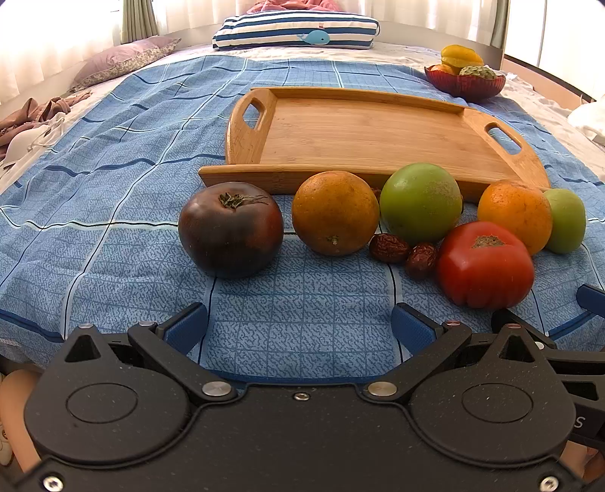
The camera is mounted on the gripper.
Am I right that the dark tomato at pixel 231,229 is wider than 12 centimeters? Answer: nope
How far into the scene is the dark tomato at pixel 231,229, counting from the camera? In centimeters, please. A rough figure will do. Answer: The dark tomato at pixel 231,229 sits about 14 centimeters away.
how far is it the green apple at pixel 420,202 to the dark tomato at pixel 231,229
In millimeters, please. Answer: About 113 millimeters.
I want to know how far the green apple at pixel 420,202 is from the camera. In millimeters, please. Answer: Around 163 millimeters.
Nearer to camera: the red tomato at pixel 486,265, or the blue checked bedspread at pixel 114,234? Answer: The red tomato is in front.
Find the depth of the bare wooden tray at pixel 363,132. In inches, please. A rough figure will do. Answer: 12 inches from the camera.
